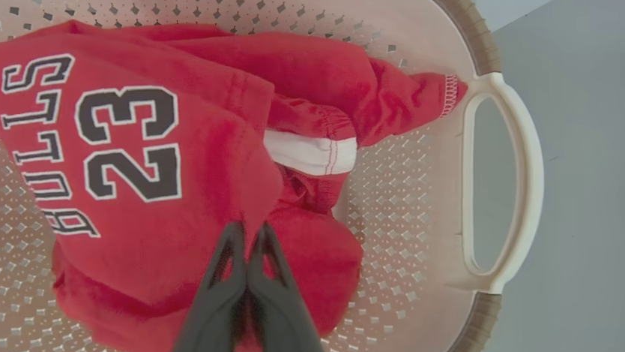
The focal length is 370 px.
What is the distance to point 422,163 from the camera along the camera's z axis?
0.220 metres

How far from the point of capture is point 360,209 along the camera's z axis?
250 millimetres

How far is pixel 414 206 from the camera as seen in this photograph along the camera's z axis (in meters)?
0.221

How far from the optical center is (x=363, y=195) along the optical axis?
0.818ft
